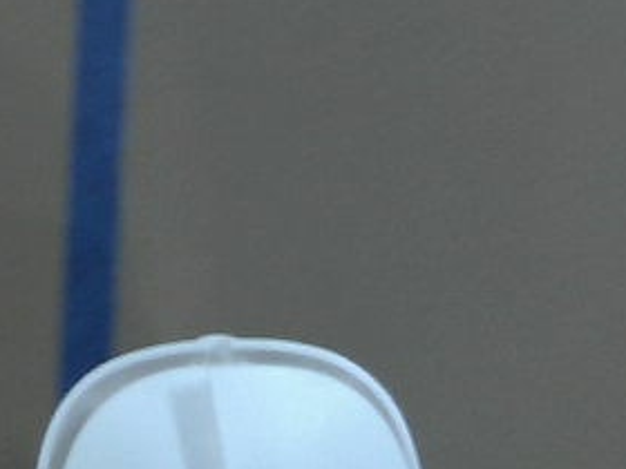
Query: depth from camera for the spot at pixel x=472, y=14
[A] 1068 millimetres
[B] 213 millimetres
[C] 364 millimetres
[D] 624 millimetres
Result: [B]
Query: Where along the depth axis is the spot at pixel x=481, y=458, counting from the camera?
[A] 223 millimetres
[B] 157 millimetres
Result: [A]
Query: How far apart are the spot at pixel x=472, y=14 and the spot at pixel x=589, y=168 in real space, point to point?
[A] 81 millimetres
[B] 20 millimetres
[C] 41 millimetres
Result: [C]
